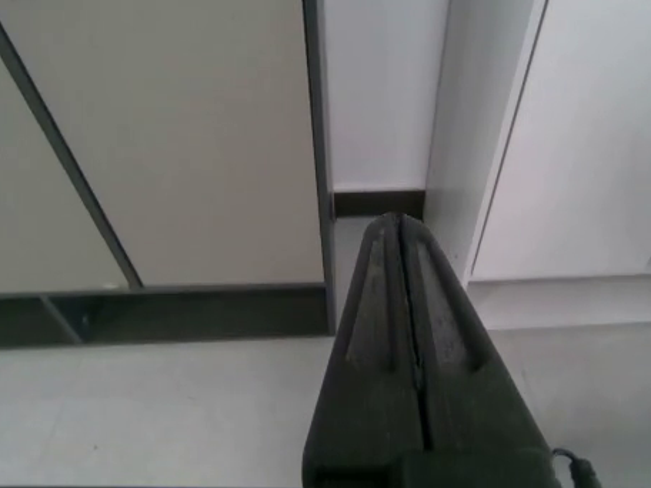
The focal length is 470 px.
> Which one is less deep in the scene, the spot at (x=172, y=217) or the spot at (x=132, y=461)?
The spot at (x=172, y=217).
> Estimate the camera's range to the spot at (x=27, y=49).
362 mm.
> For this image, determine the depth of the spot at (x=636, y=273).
555 mm.
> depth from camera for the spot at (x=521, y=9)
352 mm.
